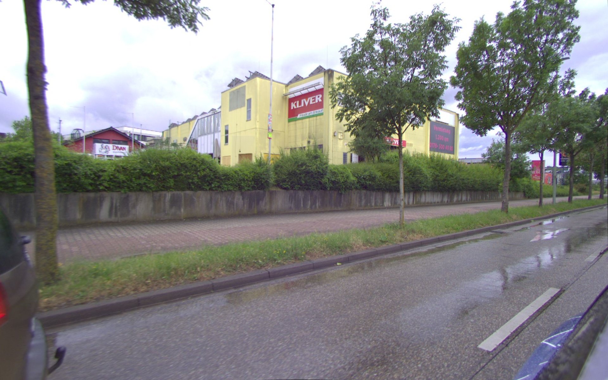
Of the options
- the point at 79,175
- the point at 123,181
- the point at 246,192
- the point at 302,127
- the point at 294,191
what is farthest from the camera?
the point at 302,127

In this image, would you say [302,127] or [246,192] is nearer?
[246,192]

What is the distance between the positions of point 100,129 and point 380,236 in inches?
2036

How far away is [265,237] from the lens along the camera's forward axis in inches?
327

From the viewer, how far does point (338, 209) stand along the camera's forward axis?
51.8 feet

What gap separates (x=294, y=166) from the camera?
14.1m

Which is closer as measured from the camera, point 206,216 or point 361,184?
point 206,216

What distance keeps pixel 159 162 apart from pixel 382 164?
497 inches

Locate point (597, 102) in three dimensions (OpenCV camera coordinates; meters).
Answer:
(20.41, -5.52, 21.59)

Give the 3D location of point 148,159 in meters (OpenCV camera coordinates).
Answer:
(-4.98, -0.86, 10.29)

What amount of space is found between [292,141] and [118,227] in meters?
26.4

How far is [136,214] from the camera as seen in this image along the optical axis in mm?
10001

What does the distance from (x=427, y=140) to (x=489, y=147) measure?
8004mm

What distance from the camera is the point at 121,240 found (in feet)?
23.5

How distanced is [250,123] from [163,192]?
23.4 m

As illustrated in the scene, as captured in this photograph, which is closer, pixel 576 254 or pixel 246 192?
pixel 576 254

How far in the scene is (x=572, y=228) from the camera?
11.8m

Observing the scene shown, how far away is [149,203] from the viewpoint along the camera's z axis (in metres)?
10.3

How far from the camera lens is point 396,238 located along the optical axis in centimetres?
839

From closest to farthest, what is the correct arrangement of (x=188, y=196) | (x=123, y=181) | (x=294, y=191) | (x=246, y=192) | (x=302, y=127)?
1. (x=123, y=181)
2. (x=188, y=196)
3. (x=246, y=192)
4. (x=294, y=191)
5. (x=302, y=127)

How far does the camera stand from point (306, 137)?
1274 inches

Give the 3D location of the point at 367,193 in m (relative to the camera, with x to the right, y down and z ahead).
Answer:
(3.74, 0.40, 17.49)

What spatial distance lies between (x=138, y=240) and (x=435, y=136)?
42.8 m
